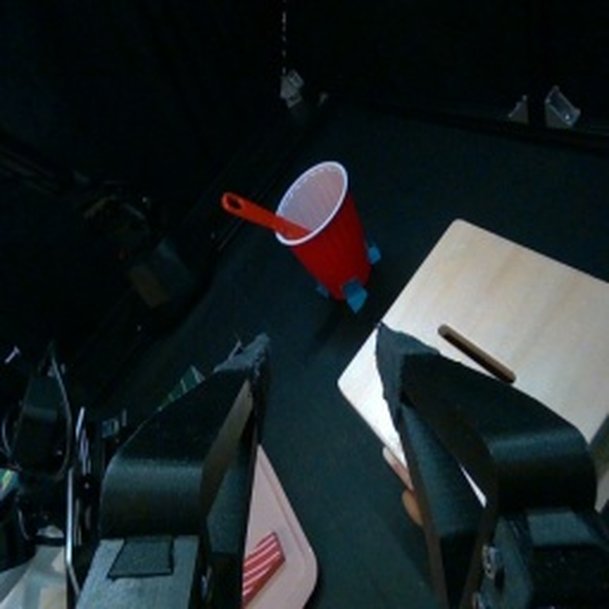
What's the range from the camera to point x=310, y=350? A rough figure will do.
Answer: 0.40m
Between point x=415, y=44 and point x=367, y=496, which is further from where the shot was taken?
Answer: point x=415, y=44
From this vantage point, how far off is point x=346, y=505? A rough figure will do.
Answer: 0.31m
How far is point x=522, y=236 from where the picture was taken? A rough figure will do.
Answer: 0.33m
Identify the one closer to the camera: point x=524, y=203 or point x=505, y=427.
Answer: point x=505, y=427
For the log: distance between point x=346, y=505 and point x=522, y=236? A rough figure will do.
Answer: 0.23m
